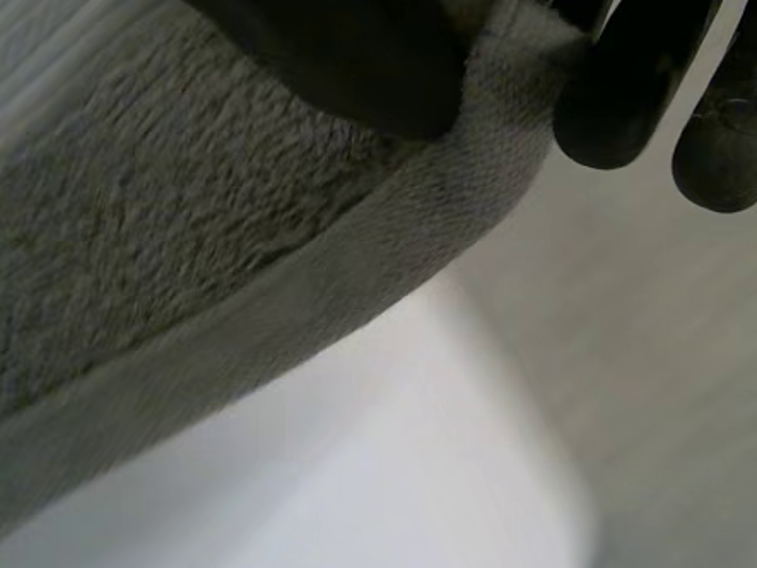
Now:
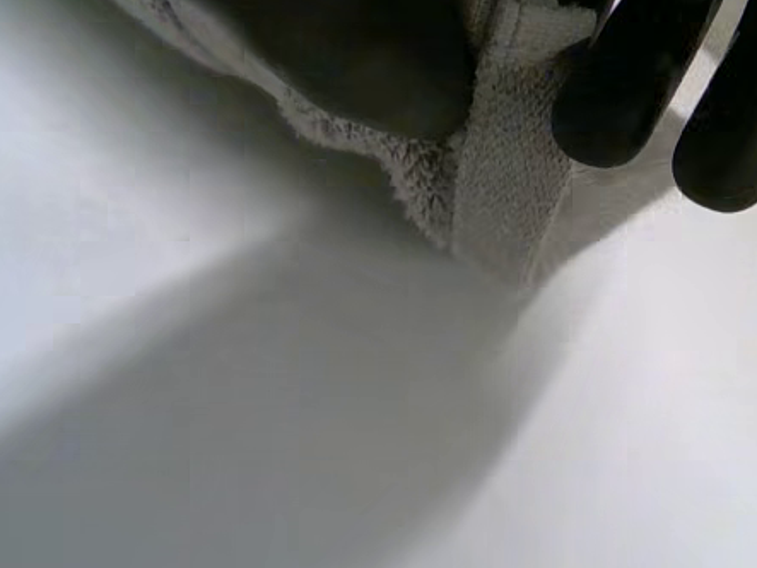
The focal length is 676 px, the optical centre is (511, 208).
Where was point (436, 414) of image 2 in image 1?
out of view
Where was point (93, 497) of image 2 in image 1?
out of view
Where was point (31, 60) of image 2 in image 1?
out of view
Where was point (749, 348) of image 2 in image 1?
out of view
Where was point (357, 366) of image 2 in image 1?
out of view
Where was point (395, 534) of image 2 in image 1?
out of view
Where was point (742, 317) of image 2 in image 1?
out of view
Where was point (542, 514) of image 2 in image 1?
out of view
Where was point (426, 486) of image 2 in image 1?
out of view
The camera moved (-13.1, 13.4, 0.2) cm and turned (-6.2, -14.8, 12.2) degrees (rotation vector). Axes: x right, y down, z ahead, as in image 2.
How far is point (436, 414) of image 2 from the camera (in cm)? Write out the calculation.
In image 1: out of view, so can't triangulate
Depth ≈ 19.7 cm
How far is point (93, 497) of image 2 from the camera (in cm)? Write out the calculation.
In image 1: out of view, so can't triangulate
Depth ≈ 13.5 cm
